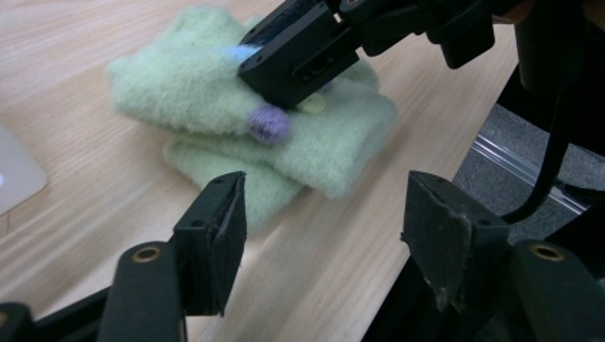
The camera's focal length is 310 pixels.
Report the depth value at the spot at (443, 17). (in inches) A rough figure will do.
Close to 4 inches.
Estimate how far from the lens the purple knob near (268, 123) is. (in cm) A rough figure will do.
11 centimeters.
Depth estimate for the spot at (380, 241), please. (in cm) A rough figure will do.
The camera is 15 centimeters from the spot at (380, 241).
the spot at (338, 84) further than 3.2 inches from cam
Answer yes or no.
Yes
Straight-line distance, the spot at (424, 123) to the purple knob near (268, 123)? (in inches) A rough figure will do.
approx 5 inches
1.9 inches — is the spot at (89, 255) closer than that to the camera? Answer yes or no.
No
